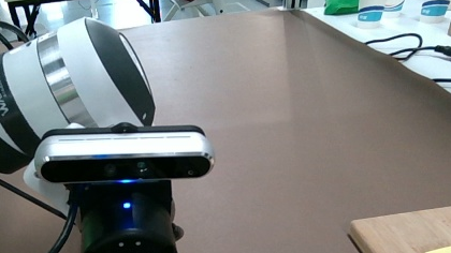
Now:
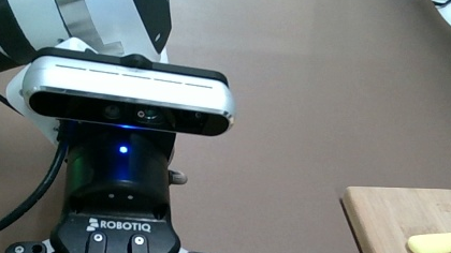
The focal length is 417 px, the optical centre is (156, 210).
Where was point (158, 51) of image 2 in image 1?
[145, 128]
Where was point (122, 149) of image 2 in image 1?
[126, 205]
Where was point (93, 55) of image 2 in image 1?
[89, 129]
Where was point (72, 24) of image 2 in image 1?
[72, 117]
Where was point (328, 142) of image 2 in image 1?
[325, 187]
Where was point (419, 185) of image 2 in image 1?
[423, 209]
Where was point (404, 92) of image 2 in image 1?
[388, 133]
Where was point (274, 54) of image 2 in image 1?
[260, 125]
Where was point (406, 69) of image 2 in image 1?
[385, 114]
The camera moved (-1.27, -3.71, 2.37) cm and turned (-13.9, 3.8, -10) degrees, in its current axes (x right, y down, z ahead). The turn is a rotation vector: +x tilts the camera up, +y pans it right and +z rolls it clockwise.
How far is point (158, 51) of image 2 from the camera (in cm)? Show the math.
In image 1: (145, 128)
Lens distortion: small
Without the rotation = (145, 128) rotated by (13.9, -3.8, 10) degrees = (140, 12)
Parallax in y = 12 - 51 = -39 px
Pixels from centre = 12 - 210 = -198 px
Depth = (focal length * move down - pixels from centre * move ahead) / parallax = (417 * (-3.71) - (-198) * 2.37) / (-39) = (-1547.07 - (-469.26)) / (-39) = -1077.81 / (-39) = 27.6 cm
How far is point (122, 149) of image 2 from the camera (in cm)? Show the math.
In image 1: (126, 205)
Lens distortion: small
Without the rotation = (126, 205) rotated by (13.9, -3.8, 10) degrees = (107, 94)
Parallax in y = 94 - 149 = -55 px
Pixels from centre = 94 - 210 = -116 px
Depth = (focal length * move down - pixels from centre * move ahead) / parallax = (417 * (-3.71) - (-116) * 2.37) / (-55) = (-1547.07 - (-274.92)) / (-55) = -1272.15 / (-55) = 23.1 cm
